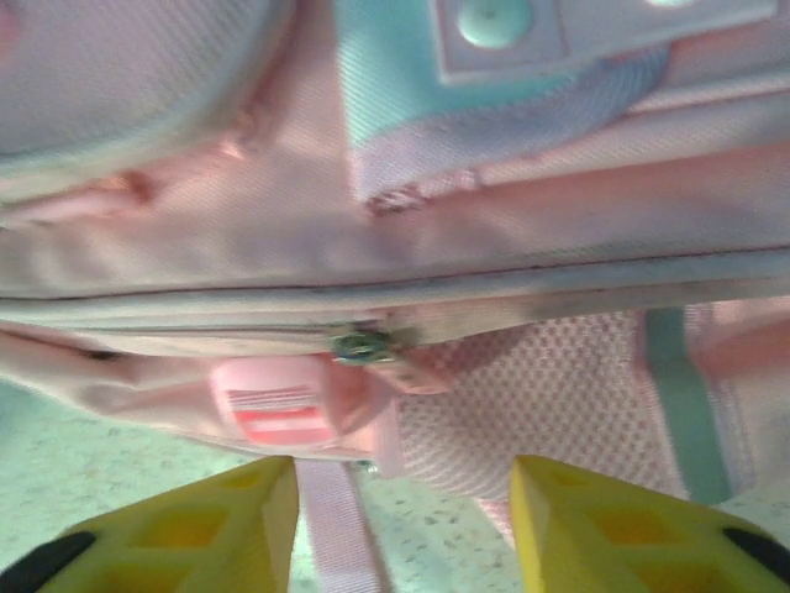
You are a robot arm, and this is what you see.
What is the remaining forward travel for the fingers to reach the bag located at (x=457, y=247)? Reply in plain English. 2.6 centimeters in the pointing direction.
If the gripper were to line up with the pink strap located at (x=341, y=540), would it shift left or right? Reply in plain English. My answer: left.
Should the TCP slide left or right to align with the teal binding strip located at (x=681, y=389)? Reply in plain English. Pretty sure it's right.
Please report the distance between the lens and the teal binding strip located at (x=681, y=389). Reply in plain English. Estimated at 12.4 centimeters.
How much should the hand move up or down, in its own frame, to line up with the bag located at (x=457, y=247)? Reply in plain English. The gripper should go 3.8 centimeters up.
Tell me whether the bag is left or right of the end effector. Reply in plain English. Right for the bag.
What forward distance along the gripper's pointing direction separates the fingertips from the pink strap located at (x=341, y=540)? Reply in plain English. 7.7 centimeters more.
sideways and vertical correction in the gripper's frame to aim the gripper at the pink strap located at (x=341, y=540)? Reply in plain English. You'd move 2.6 centimeters left and 11.8 centimeters down.
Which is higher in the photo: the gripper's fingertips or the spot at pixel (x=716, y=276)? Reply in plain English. In the photo, the spot at pixel (x=716, y=276) appears higher than the gripper's fingertips.
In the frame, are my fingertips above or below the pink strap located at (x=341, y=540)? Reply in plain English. The fingertips appear above the pink strap located at (x=341, y=540) in the frame.
